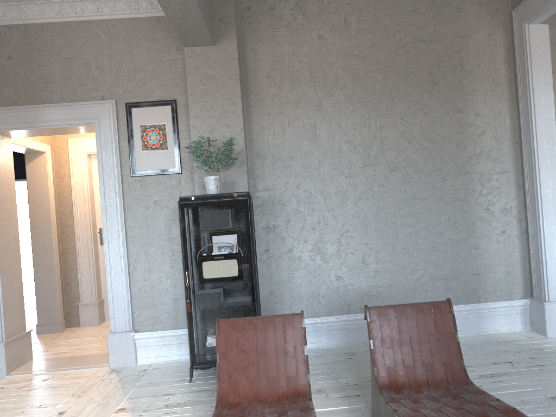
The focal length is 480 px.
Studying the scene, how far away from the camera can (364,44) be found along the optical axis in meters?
4.47

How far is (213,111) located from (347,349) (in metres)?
2.43

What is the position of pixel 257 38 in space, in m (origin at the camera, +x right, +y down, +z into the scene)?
(-0.38, -1.56, 4.42)

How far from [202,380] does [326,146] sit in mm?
2274

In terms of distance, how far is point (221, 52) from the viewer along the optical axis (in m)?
4.21

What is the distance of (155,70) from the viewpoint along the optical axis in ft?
14.4

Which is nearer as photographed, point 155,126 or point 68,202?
point 155,126

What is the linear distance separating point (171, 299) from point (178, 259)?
14.8 inches

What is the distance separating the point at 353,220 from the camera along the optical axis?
4462mm

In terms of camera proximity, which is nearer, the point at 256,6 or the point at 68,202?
the point at 256,6

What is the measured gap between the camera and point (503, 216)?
14.9ft

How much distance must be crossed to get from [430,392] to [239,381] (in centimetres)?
101

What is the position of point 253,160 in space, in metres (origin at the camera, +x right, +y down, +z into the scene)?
(-0.42, -0.44, 4.42)

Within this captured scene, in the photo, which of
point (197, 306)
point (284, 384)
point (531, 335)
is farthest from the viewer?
point (531, 335)

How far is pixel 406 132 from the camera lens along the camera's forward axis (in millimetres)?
4486

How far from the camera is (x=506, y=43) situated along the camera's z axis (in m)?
4.53

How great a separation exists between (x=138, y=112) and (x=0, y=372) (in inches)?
103

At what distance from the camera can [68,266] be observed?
6109 mm

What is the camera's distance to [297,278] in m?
4.44

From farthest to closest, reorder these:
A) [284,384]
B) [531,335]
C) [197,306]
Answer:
[531,335], [197,306], [284,384]

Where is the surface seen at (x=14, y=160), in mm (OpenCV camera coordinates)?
(-5261, -889, 8898)

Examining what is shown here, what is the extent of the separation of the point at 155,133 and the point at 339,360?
2.58 meters
